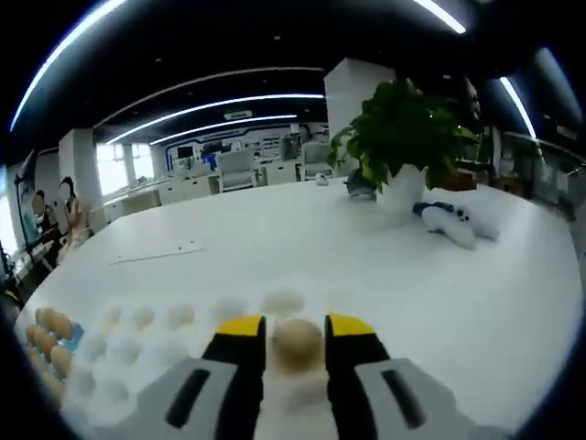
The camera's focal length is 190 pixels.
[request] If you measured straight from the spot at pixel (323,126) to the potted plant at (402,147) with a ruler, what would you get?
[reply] Around 6520 millimetres.
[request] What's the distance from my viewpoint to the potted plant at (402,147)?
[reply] Approximately 322 millimetres.
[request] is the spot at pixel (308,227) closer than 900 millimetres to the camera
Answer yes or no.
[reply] Yes
